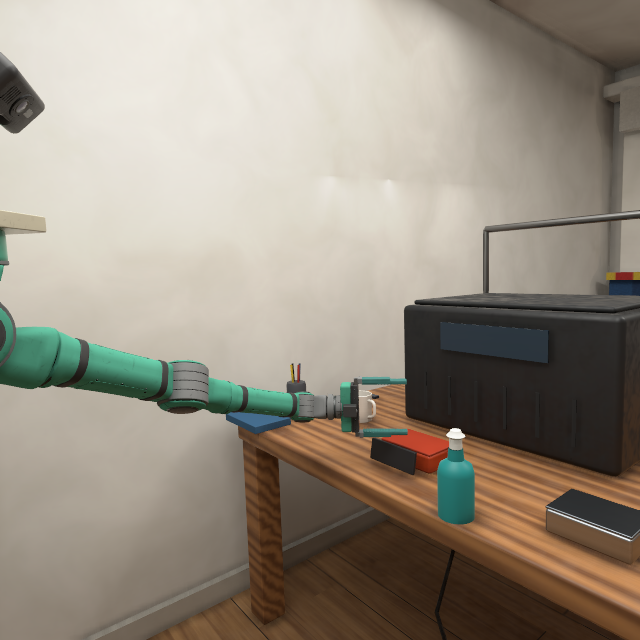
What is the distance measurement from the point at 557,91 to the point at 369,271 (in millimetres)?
2266

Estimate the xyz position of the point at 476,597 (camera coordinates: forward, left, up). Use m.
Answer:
(1.895, -0.623, -1.104)

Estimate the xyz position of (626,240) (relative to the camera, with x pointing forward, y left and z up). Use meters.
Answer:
(3.893, -2.505, 0.650)

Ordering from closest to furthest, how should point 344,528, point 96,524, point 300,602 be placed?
point 96,524
point 300,602
point 344,528

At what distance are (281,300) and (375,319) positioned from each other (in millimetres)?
579

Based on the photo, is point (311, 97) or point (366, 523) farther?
point (366, 523)

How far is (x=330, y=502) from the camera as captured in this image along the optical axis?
2292 mm

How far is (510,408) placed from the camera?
55.92 inches

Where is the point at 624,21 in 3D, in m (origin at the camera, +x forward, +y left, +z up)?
(3.142, -2.009, 1.969)

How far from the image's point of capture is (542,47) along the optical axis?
3.242m

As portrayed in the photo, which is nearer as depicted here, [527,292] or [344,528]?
[344,528]

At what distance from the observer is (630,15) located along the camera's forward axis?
10.064 feet

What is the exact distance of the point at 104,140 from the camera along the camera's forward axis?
157.4 centimetres

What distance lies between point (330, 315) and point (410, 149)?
1.005 metres

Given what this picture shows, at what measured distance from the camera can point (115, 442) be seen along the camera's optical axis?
165.4 cm

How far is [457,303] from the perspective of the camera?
5.150ft

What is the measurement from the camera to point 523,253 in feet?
10.663

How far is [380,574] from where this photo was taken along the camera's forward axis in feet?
6.751

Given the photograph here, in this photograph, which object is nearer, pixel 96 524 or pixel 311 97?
pixel 96 524

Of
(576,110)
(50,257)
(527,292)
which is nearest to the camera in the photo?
(50,257)

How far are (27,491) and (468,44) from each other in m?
3.033

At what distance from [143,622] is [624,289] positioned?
394.2cm

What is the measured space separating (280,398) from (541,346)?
732mm
